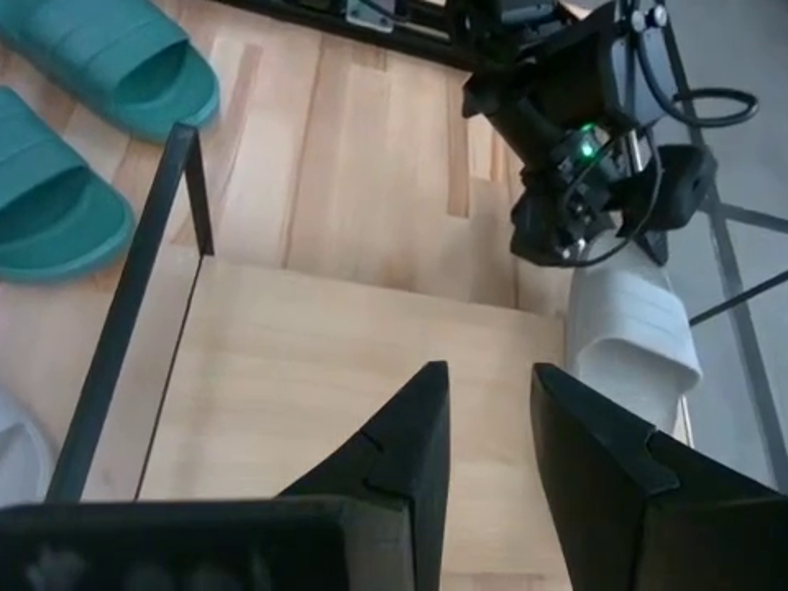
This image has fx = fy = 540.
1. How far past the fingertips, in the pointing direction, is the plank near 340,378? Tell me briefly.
23.4 cm more.
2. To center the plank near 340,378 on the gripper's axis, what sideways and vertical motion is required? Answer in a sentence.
The gripper should go 8.8 cm to the left and 13.3 cm down.
